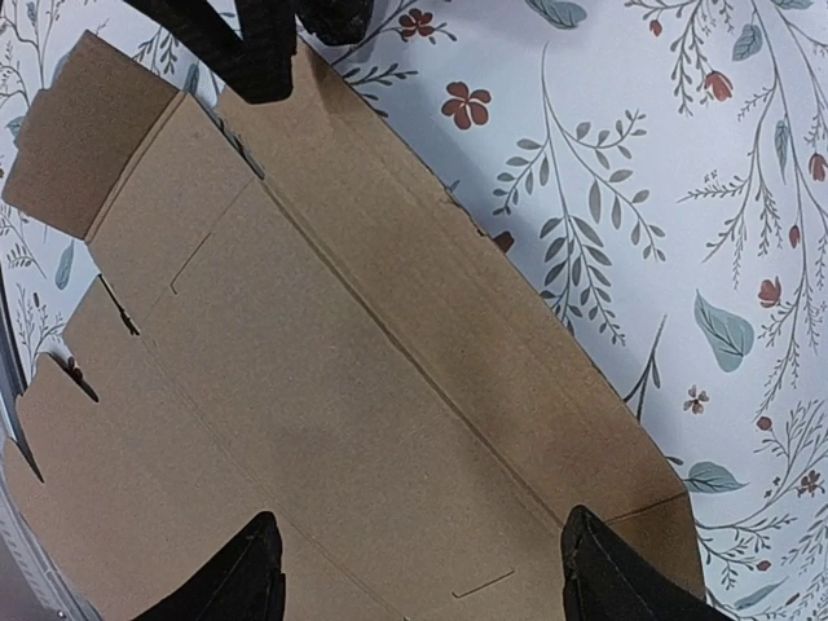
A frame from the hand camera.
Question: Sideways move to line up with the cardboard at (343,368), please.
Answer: 27 millimeters left.

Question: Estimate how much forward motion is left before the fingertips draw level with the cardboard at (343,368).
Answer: 69 millimeters.

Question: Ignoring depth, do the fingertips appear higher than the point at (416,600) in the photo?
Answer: Yes.

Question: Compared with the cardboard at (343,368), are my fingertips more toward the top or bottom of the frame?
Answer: Bottom.

